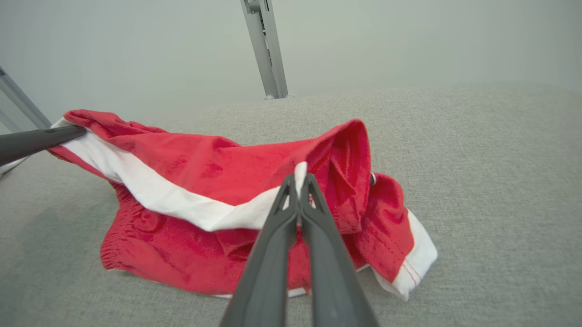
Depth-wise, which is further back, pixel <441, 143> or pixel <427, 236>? Pixel <441, 143>.
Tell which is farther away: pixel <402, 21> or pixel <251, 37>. Pixel <251, 37>.
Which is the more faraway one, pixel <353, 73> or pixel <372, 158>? Pixel <353, 73>.
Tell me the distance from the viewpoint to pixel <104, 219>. 9.1in.
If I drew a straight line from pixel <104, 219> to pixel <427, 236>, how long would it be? 11.7in.
